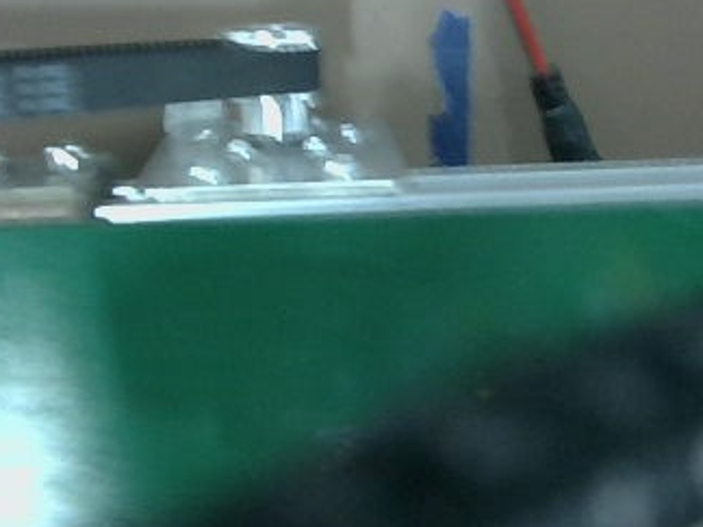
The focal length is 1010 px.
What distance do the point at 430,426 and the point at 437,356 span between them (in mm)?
41

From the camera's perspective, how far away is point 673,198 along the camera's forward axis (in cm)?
18.2

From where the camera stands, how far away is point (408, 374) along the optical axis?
191 mm

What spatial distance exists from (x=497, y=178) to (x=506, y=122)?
62mm

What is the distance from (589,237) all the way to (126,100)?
90mm

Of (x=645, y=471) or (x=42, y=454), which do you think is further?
(x=42, y=454)

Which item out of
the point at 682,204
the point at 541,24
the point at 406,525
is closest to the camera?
the point at 406,525

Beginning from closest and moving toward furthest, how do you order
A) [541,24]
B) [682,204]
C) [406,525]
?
[406,525] → [682,204] → [541,24]

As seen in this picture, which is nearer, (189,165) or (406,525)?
(406,525)

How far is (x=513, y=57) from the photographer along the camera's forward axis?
242 mm

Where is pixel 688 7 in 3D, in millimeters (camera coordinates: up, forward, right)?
(63, 242, 83)

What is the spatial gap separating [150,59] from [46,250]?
42mm

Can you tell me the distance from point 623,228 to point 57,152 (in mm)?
103

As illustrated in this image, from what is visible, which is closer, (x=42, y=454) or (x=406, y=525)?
(x=406, y=525)

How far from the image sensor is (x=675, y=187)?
0.604 feet

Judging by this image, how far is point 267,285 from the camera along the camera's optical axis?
0.183 m

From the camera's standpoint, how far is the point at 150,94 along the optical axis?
0.628ft

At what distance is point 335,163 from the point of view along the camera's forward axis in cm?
18.9

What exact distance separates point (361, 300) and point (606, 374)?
47 mm

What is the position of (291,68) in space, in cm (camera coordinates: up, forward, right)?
(3.9, 20.1, -1.2)

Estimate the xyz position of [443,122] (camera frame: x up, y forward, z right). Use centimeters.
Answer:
(3.5, 24.7, 2.3)

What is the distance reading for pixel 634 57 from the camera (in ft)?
0.804

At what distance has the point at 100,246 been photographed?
0.178 m
